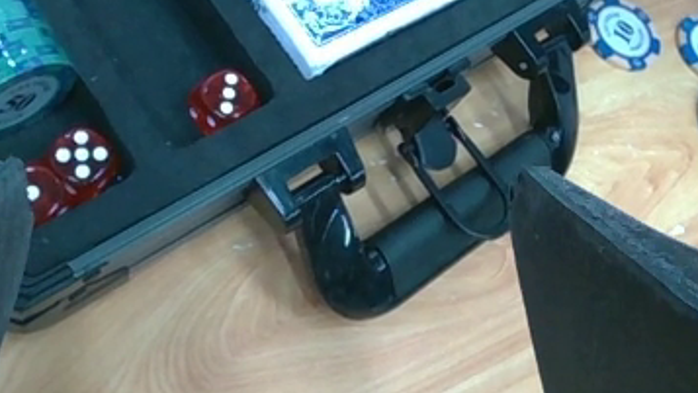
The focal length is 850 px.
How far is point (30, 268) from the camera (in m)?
0.225
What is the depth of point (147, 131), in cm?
25.5
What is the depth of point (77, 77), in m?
0.256
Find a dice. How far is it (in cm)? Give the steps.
Location: (223, 96)
Edges: (192, 116), (249, 82)
Size in the image = sqrt((249 - 192)**2 + (116 - 82)**2) = 66 px
Actual size ~ 2.1 cm
Depth = focal length * actual size / size in the image = 850 * 2.1 / 66 = 27.0 cm
